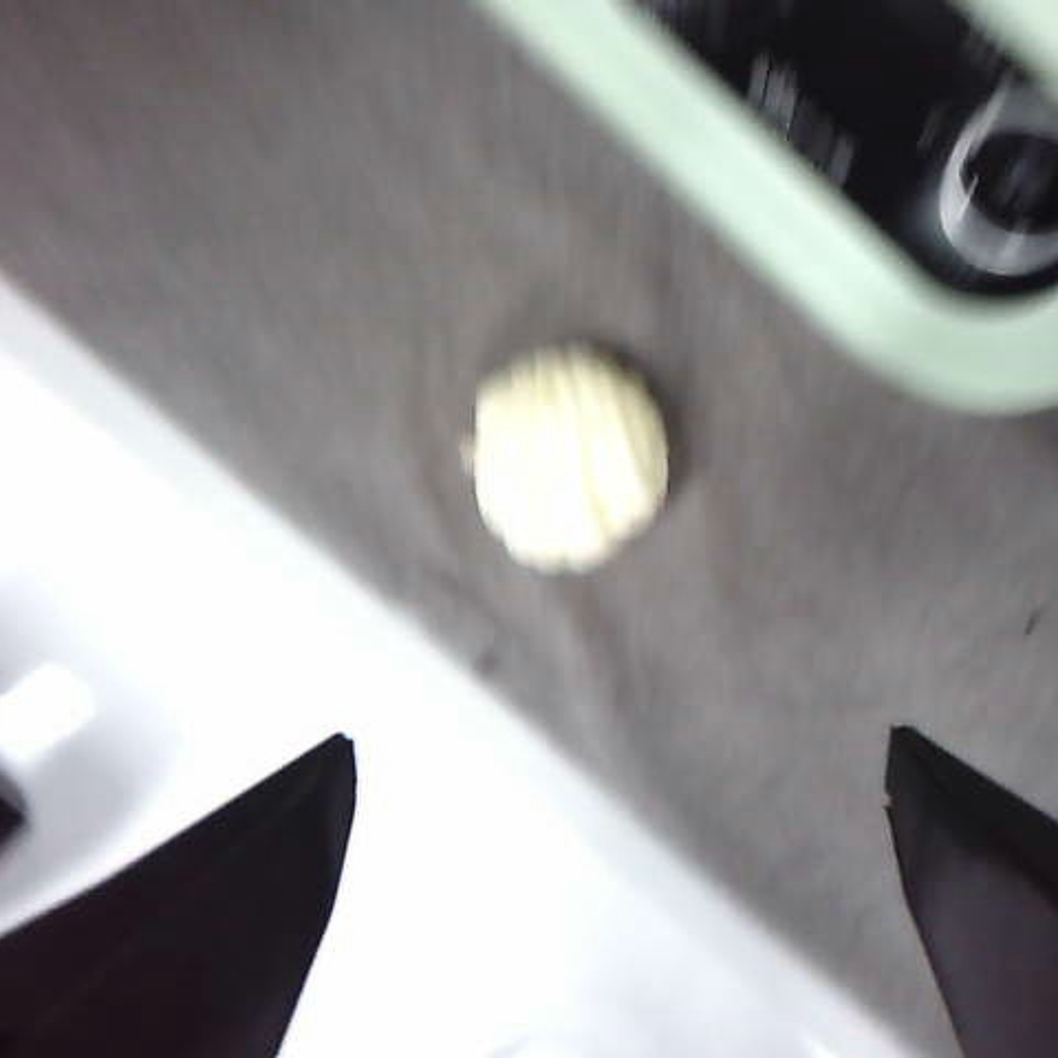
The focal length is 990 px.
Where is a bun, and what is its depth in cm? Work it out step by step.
Location: (571, 457)
Edge pixels: (472, 478), (669, 437)
Apparent size = sqrt((669 - 472)^2 + (478 - 437)^2) = 201 px
True size ≈ 5.5 cm
Distance = focal length * true size / apparent size = 990 * 5.5 / 201 = 27.1 cm
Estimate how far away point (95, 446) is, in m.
0.30
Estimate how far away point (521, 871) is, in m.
0.31
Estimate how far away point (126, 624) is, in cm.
30.6
